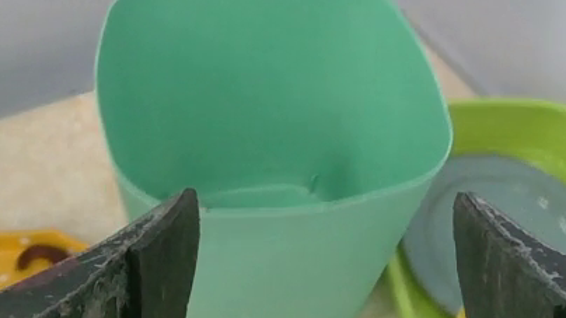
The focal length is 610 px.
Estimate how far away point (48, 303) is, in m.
0.080
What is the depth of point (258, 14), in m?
0.478
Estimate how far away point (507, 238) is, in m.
0.110
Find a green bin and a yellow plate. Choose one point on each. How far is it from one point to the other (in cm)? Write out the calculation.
Green bin: at (269, 90), depth ~ 53.6 cm
Yellow plate: at (2, 258), depth ~ 53.0 cm
Offset across the image ~ 27.9 cm
Depth offset = 53.6 - 53.0 = 0.6 cm
Total distance = sqrt(offset across the image**2 + depth offset**2) = sqrt(27.9**2 + 0.6**2) = 27.9 cm
